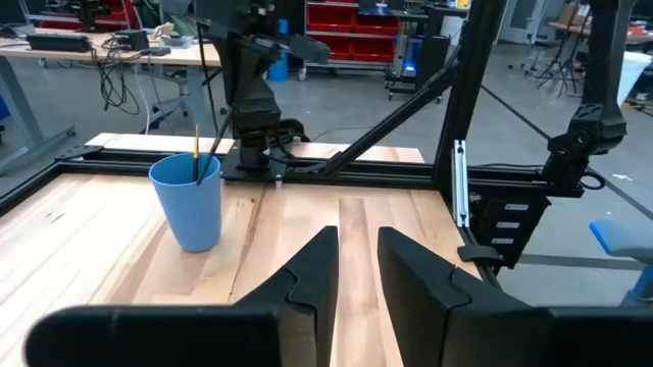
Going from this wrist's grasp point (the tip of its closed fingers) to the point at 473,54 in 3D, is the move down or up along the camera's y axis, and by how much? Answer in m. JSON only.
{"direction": "up", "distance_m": 0.222}

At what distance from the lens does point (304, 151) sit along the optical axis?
734 mm

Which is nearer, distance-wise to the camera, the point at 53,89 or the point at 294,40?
the point at 294,40

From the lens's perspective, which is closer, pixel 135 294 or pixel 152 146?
pixel 135 294

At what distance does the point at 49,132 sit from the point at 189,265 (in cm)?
301.2

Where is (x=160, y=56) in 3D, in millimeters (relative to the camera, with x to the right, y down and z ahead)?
(-908, -699, 1764)

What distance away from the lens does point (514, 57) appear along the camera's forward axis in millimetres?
5330

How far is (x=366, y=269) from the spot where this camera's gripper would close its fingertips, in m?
0.360

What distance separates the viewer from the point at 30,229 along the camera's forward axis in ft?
1.590

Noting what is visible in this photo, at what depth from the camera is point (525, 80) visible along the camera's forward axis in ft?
15.929

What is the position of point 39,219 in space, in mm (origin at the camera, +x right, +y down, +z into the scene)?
(-449, 52, 506)

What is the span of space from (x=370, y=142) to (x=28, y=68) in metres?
5.215

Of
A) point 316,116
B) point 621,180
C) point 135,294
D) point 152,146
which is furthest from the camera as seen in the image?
point 316,116

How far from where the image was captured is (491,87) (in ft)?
14.509

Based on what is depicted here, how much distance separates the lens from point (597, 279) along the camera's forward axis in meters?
1.548

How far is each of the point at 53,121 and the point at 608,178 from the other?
14.577ft

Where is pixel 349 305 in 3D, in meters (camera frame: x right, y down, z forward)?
(0.025, 0.146, 0.403)

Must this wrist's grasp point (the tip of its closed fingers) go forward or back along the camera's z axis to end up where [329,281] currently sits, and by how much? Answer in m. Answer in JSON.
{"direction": "back", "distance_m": 0.035}

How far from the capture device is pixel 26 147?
2.303 m

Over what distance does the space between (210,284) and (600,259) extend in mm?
1995

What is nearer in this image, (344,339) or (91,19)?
(344,339)

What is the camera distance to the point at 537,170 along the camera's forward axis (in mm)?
679

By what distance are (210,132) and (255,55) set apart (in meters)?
2.248

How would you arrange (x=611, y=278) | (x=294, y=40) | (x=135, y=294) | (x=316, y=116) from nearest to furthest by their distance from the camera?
1. (x=294, y=40)
2. (x=135, y=294)
3. (x=611, y=278)
4. (x=316, y=116)

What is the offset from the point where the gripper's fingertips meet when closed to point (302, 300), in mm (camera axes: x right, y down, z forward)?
(-15, 2, -48)

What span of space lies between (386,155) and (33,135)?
8.883 feet

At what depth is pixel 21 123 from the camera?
2220mm
